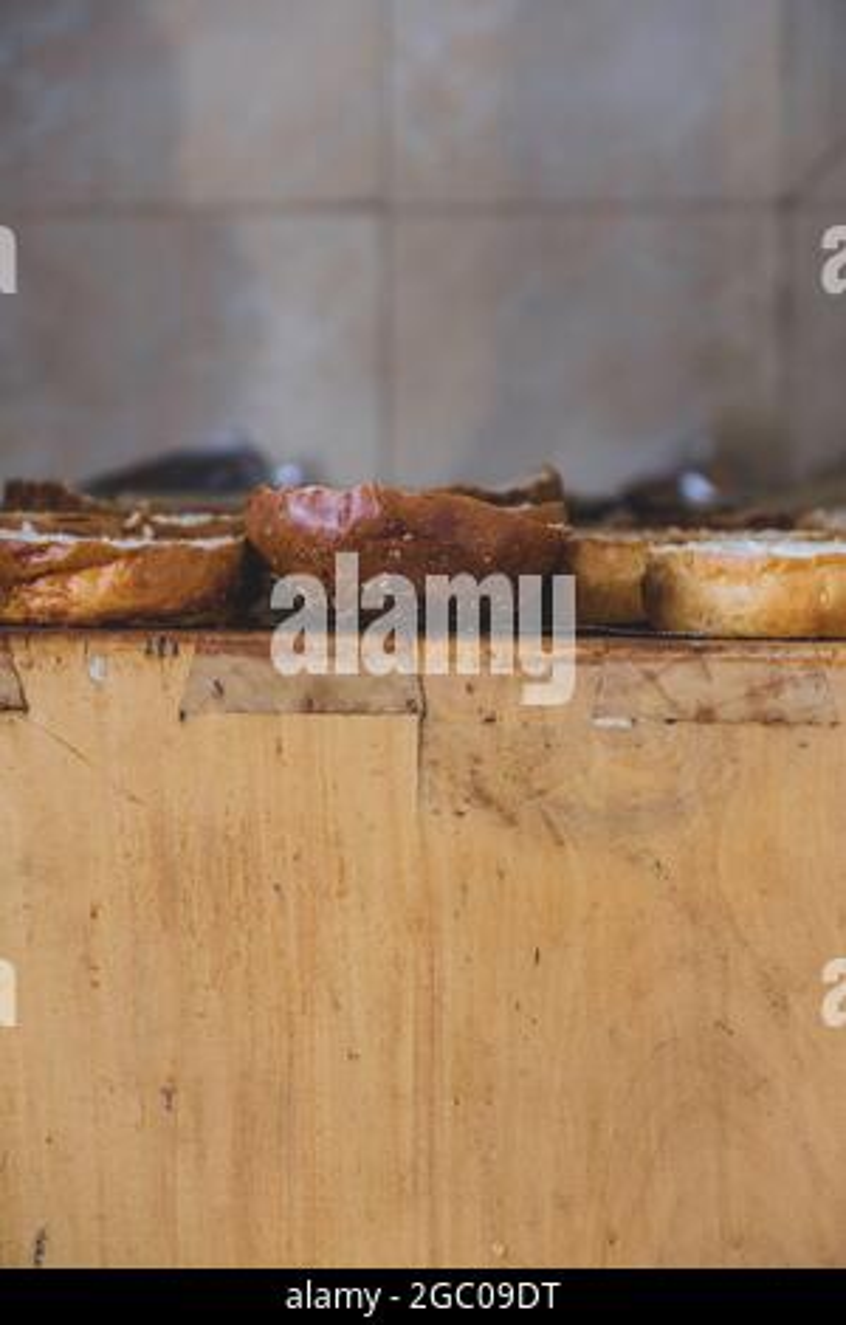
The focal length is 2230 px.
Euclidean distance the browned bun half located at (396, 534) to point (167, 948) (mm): 148
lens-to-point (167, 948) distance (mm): 695
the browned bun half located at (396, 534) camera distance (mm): 701
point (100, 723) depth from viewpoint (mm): 689
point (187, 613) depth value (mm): 718
